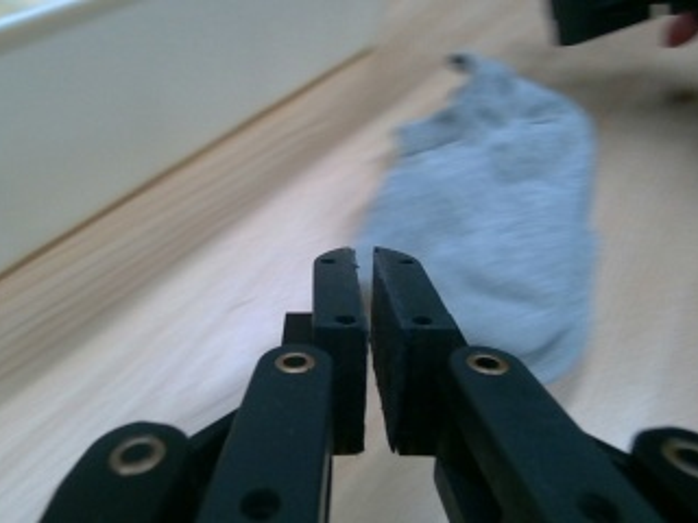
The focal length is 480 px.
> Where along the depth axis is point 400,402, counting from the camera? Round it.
0.08 m
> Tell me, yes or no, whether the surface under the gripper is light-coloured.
Yes, it is
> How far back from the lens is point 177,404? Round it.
0.13 m
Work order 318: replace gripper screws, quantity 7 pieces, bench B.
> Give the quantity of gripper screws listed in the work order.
7 pieces
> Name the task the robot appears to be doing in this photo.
Handling a piece of cloth
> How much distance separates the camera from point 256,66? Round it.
0.20 m
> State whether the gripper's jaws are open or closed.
The gripper is closed, or very nearly so.
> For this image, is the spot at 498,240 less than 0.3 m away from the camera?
Yes
